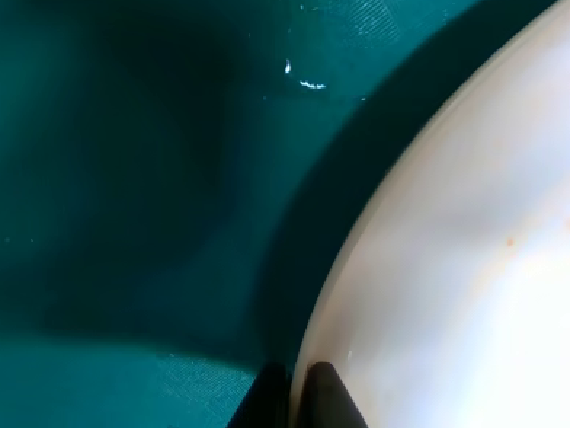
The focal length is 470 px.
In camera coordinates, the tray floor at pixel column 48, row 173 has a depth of 8 cm.
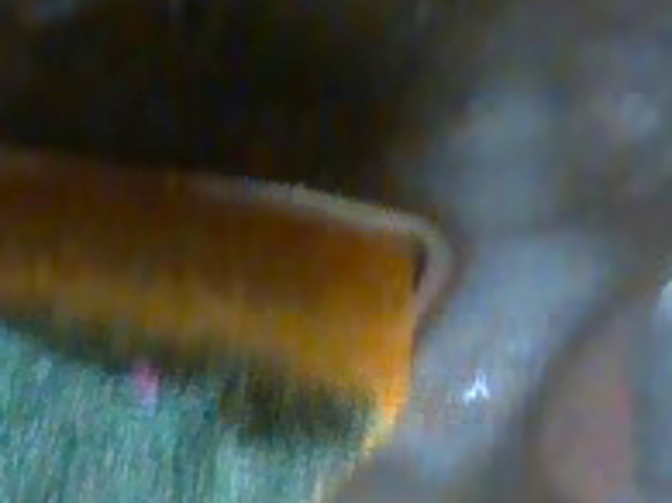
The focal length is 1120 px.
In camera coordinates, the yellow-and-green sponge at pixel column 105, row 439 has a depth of 9 cm.
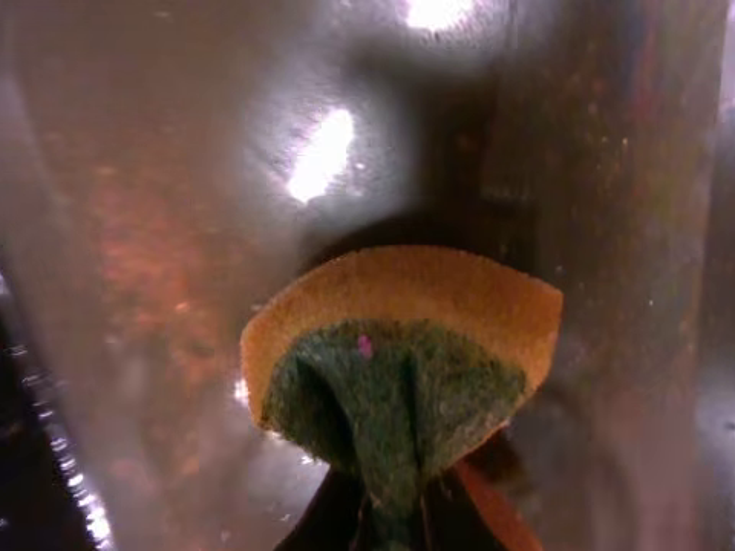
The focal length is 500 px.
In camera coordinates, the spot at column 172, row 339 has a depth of 12 cm.
